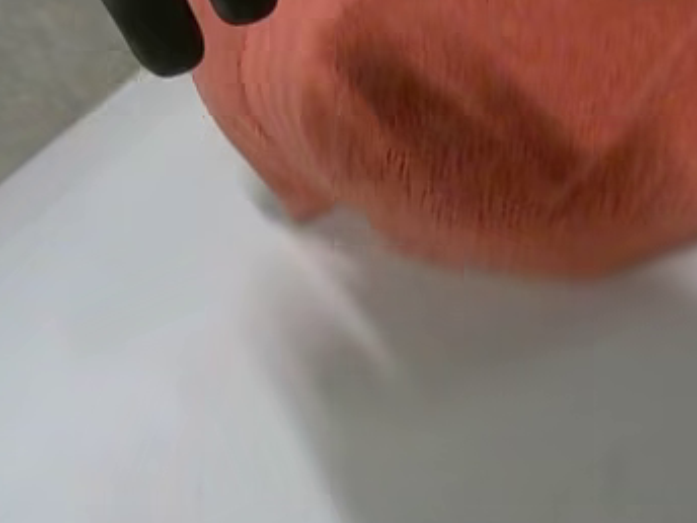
Looking through the camera, the point at 663,402 is about 5.5in away.
The camera sees the point at 59,175 at a depth of 21.3in.
The point at 404,436 sits 6.9in from the camera.
The distance between the camera and the point at 11,86 comes out to 24.2in.
From where the picture was taken, the point at 531,396 is about 6.3in away.
The distance between the camera and the point at 505,296 comes out to 7.4in.
Relative to the camera, the point at 132,296 sits at a depth of 12.7in.
